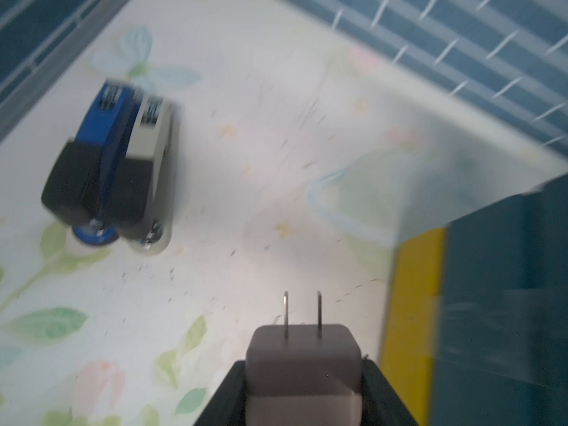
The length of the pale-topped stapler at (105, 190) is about 148 millimetres.
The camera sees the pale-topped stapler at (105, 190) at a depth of 204 millimetres.
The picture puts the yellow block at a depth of 235 millimetres.
